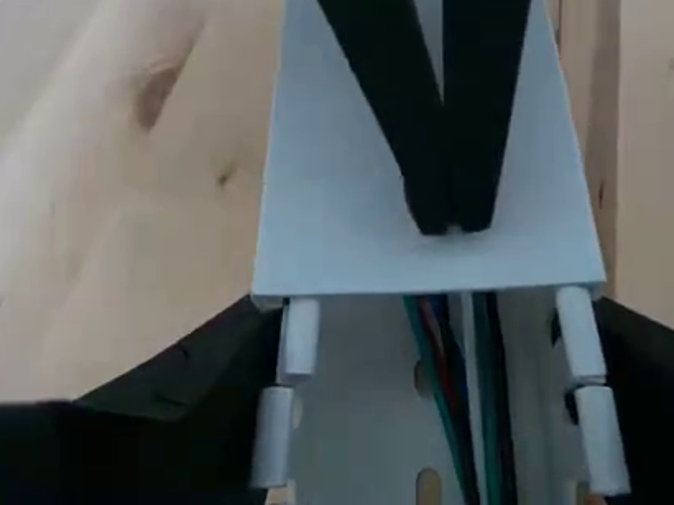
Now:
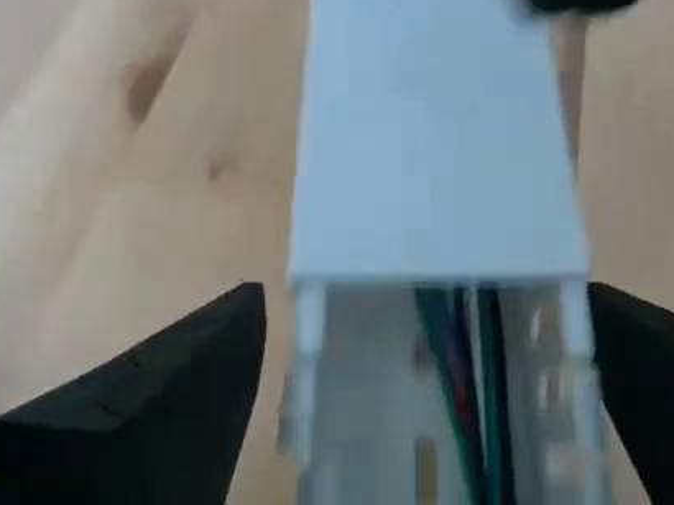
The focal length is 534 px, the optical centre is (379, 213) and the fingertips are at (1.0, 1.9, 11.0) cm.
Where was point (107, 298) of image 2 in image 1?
[111, 317]
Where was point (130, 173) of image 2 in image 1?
[138, 183]
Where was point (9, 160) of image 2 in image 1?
[16, 175]
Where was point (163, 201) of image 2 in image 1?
[170, 213]
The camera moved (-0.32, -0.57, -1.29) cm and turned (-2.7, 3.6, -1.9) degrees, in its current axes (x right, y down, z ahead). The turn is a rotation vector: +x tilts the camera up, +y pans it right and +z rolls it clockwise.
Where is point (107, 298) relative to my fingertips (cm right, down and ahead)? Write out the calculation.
In image 1: (111, 317)
Lens distortion: small
With the camera's turn undone = (111, 317) rotated by (2.7, -3.6, 1.9) degrees = (67, 285)
Parallax in x = 67 − 107 = -40 px
Pixels from centre = 67 − 379 = -312 px
Depth = (focal length × move right − pixels from centre × move ahead) / parallax = (534 × (-0.32) − (-312) × (-1.29)) / (-40) = (-170.88 − 402.48) / (-40) = -573.36 / (-40) = 14.3 cm
Right of the camera = (x − centre x) × depth / focal length = (107 − 379) × 14.3 / 534 = -7.3 cm
Down from the camera = (y − centre y) × depth / focal length = (298 − 213) × 14.3 / 534 = 2.3 cm
Offset = (right, down, depth) − fingertips = (-7.3, 2.3, 14.3) − (1.0, 1.9, 11.0) = (-8.3, 0.4, 3.3) cm
If I closed now, would that point be between the fingertips? no
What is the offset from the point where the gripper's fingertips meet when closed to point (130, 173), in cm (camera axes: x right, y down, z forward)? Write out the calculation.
In image 1: (138, 183)
Lens distortion: small
With the camera's turn undone = (138, 183) rotated by (2.7, -3.6, 1.9) degrees = (97, 147)
Parallax in x = 97 − 130 = -33 px
Pixels from centre = 97 − 379 = -282 px
Depth = (focal length × move right − pixels from centre × move ahead) / parallax = (534 × (-0.32) − (-282) × (-1.29)) / (-33) = (-170.88 − 363.78) / (-33) = -534.66 / (-33) = 16.2 cm
Right of the camera = (x − centre x) × depth / focal length = (130 − 379) × 16.2 / 534 = -7.6 cm
Down from the camera = (y − centre y) × depth / focal length = (173 − 213) × 16.2 / 534 = -1.2 cm
Offset = (right, down, depth) − fingertips = (-7.6, -1.2, 16.2) − (1.0, 1.9, 11.0) = (-8.6, -3.1, 5.2) cm
If I closed now, would that point be between the fingertips? no
